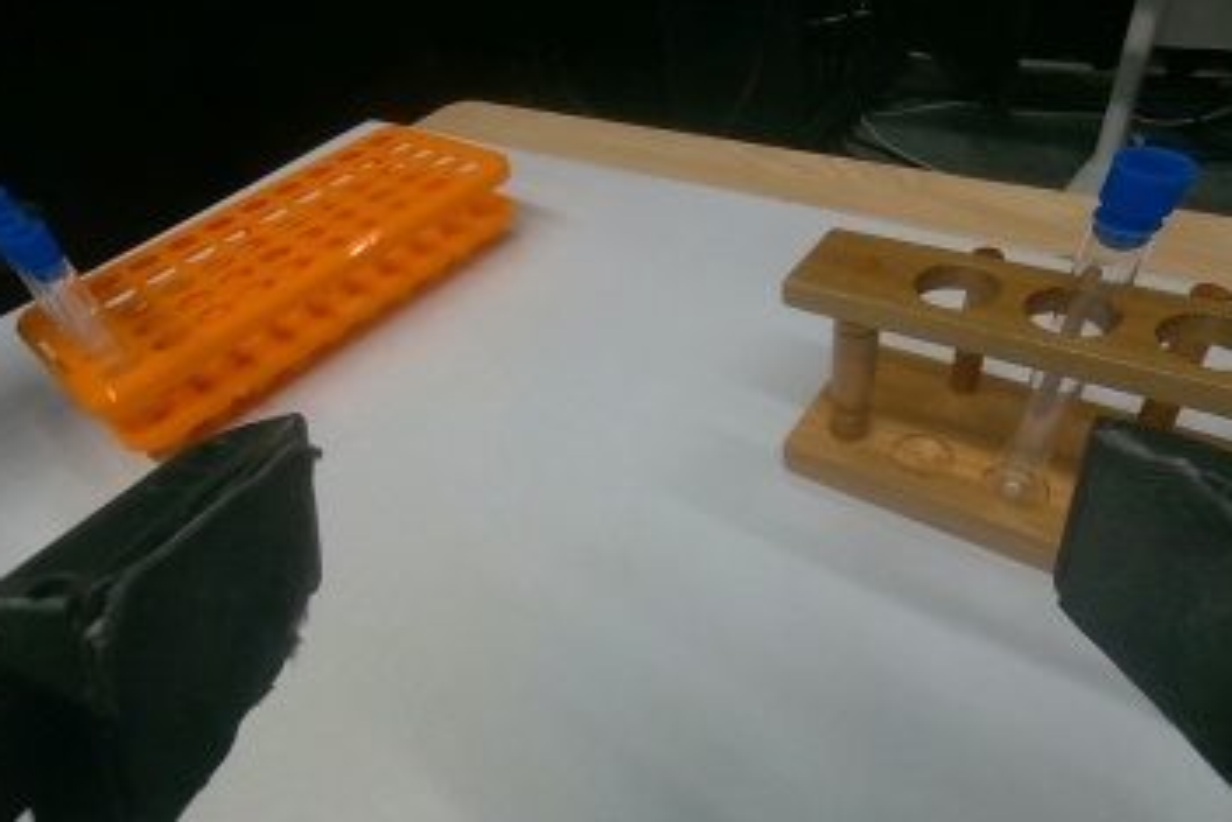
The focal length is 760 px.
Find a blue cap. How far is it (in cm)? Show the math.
Position in the image: (1153, 173)
Edge pixels: (1110, 169), (1172, 210)
Size in the image = √((1172 − 1110)² + (210 − 169)²) = 74 px
Actual size ≈ 1.6 cm
Depth = focal length × actual size ÷ size in the image = 760 × 1.6 ÷ 74 = 16.4 cm
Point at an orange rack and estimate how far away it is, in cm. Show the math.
Position in the image: (239, 299)
Edge pixels: (71, 396), (503, 158)
Size in the image = √((503 − 71)² + (396 − 158)²) = 493 px
Actual size ≈ 24.0 cm
Depth = focal length × actual size ÷ size in the image = 760 × 24.0 ÷ 493 = 37.0 cm
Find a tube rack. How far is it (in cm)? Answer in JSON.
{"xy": [901, 435], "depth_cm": 26.8}
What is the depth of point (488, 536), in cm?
28.7
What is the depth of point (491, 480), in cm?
30.9
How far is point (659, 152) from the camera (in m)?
0.55
